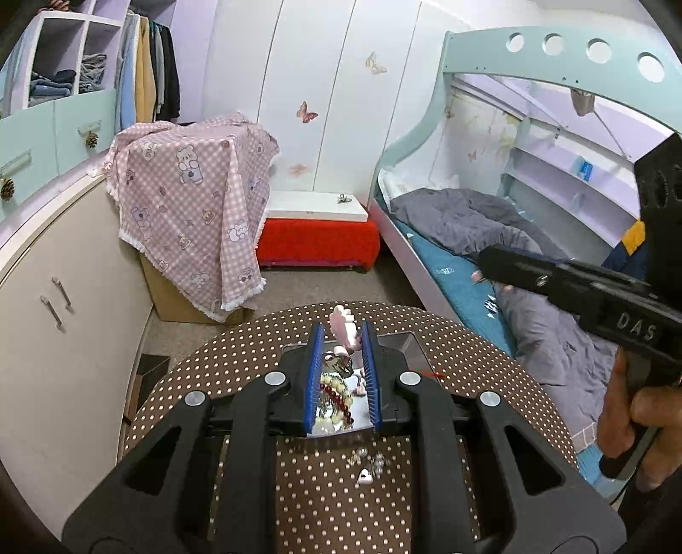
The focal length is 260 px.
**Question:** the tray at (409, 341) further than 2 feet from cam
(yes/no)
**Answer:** No.

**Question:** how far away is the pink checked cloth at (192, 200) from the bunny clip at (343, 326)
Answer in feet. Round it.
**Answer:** Taking depth into account, the bunny clip at (343, 326) and the pink checked cloth at (192, 200) are 3 feet apart.

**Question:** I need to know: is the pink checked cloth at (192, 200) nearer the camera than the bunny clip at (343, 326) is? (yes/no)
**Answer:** No.

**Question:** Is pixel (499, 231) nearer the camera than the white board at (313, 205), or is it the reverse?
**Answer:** Out of pixel (499, 231) and the white board at (313, 205), closest to the camera is pixel (499, 231).

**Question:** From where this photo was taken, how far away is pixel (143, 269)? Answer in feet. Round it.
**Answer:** From the lens, pixel (143, 269) is about 3 feet away.

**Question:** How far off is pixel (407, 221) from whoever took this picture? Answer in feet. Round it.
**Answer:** The distance from the camera to pixel (407, 221) is 4 feet.

